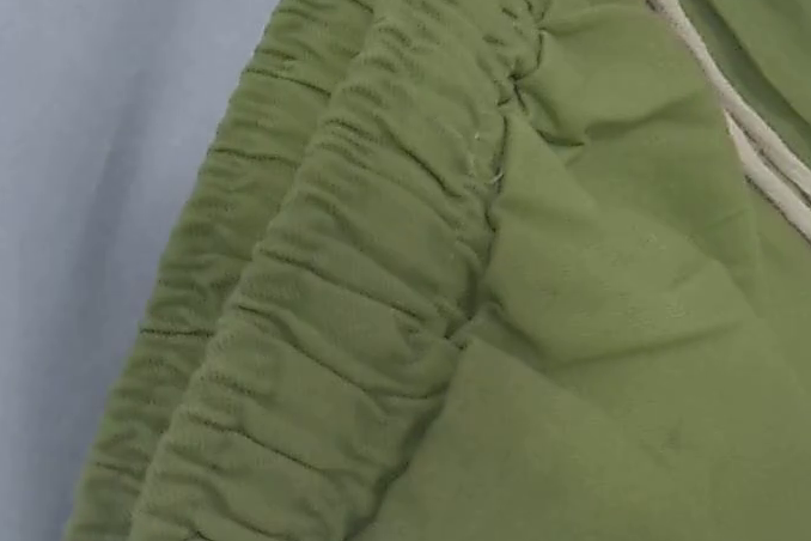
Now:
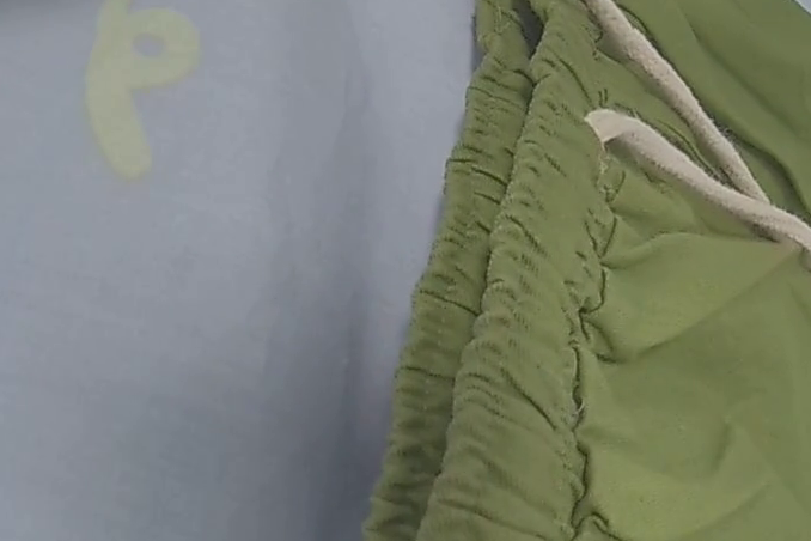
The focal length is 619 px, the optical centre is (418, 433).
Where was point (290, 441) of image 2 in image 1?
[10, 238]
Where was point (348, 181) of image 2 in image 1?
out of view
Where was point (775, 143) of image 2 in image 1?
out of view
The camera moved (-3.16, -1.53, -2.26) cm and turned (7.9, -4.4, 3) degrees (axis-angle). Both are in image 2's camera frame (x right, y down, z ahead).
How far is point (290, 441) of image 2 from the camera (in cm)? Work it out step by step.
Match in image 1: (10, 238)
Lens distortion: too large to triangulate
Depth by eye: about 10.7 cm
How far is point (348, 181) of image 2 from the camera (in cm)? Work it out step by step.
Match in image 1: out of view, so can't triangulate
Depth by eye: about 12.5 cm
